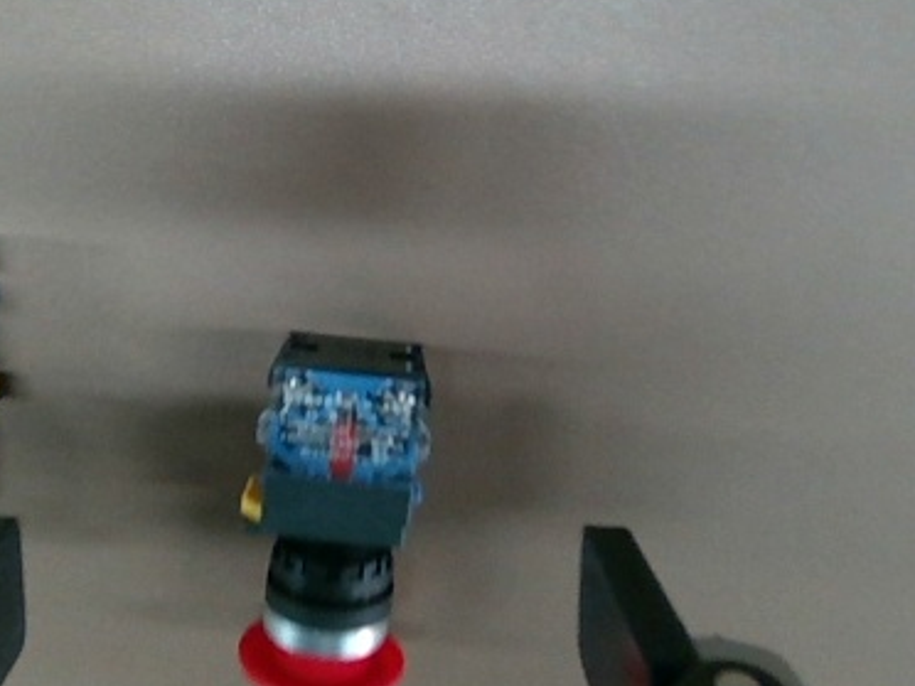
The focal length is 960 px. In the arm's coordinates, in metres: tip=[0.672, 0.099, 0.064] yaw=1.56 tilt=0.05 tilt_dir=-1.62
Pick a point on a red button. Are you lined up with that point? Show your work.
Red button: at (335, 524)
Going straight down, the gripper lands at: (328, 465)
Offset right in the picture ≈ 0.001 m
Offset up in the picture ≈ -0.014 m
Picture right, in the arm's axes = (cos(yaw), sin(yaw)) = (cos(1.56), sin(1.56)) = (0.011, 1.000)
Picture up, in the arm's axes = (-sin(yaw), cos(yaw)) = (-1.000, 0.011)
Move = offset right × picture right + offset up × picture up = 0.001 × (0.011, 1.000) + (-0.014) × (-1.000, 0.011) = (0.014, 0.001) m
Goal = tip + move = (0.672, 0.099) + (0.014, 0.001) = (0.686, 0.100) m
Length of the move = √(0.014² + 0.001²) = 0.014 m
Lined up (within 0.02 m)? 0.014 < 0.02, so yes
